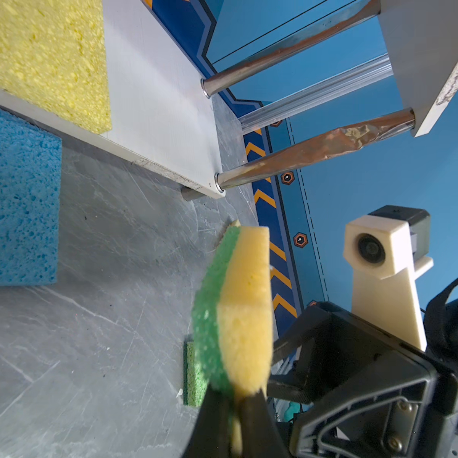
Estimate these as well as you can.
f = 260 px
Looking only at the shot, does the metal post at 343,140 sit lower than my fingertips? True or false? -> false
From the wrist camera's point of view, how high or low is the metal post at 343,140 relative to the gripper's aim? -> up: 0.03 metres
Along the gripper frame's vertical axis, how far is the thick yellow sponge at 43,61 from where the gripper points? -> up: 0.10 metres
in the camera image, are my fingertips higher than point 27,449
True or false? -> true
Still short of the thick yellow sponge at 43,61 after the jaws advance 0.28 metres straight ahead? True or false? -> false
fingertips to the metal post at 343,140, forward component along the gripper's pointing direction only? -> around 0.29 metres
